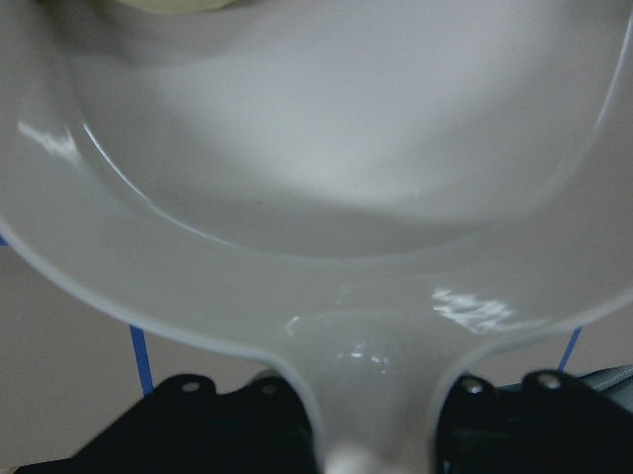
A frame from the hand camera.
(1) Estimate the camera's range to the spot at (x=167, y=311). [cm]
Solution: 14.0 centimetres
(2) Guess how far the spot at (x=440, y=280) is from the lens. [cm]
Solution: 16.6 centimetres
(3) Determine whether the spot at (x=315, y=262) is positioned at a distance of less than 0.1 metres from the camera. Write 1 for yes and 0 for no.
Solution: 0
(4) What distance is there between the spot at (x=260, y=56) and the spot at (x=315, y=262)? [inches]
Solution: 3.0 inches
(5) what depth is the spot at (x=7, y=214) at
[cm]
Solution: 13.3 centimetres
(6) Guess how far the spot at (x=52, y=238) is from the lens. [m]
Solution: 0.139 metres
